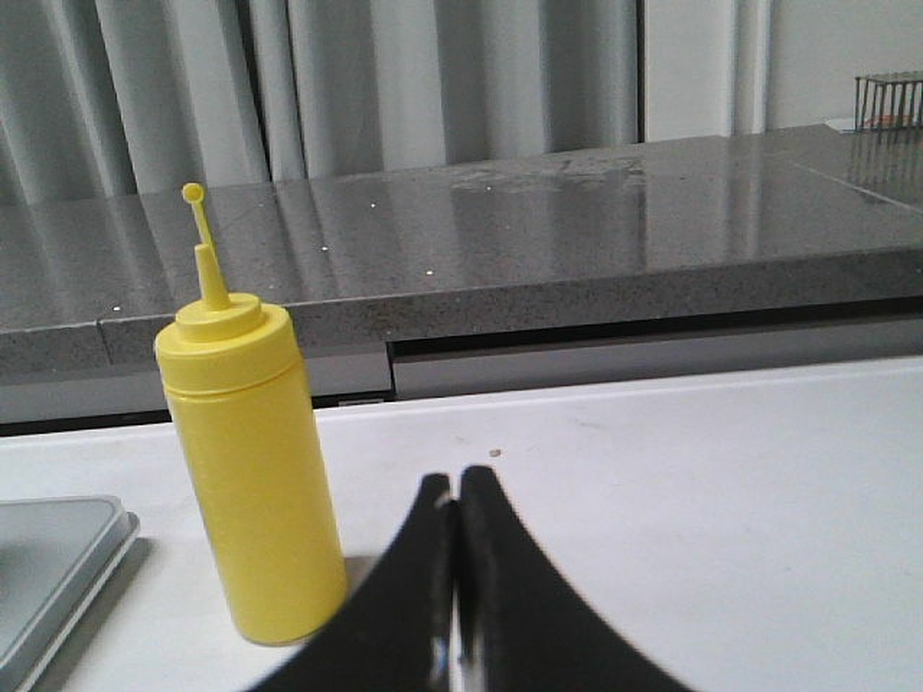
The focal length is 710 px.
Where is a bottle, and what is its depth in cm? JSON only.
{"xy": [228, 356], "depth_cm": 30.4}
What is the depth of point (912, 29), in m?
1.03
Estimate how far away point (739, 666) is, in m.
0.32
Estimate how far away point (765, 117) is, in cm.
105.8
